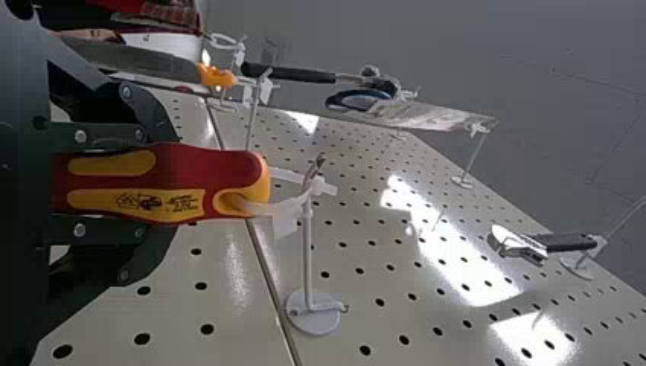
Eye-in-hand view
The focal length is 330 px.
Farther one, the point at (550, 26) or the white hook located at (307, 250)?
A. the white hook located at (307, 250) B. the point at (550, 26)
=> B
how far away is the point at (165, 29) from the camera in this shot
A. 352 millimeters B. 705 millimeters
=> A
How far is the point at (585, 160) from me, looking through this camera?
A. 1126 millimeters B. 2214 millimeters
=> A
